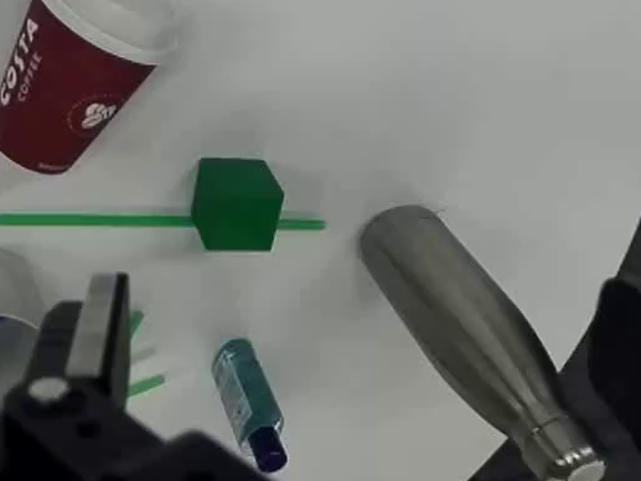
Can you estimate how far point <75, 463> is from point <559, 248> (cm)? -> My estimate is 72.7 centimeters.
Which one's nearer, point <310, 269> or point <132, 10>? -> Point <132, 10>, by the look of it.
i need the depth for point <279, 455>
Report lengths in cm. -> Roughly 63.8 centimeters from the viewpoint.
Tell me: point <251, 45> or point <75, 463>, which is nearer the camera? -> I'd say point <75, 463>.
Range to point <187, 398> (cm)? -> Looks like 73.3 centimeters.
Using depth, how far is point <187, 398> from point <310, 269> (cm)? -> About 15.9 centimeters, straight-line.
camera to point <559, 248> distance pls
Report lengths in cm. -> 78.6 centimeters.
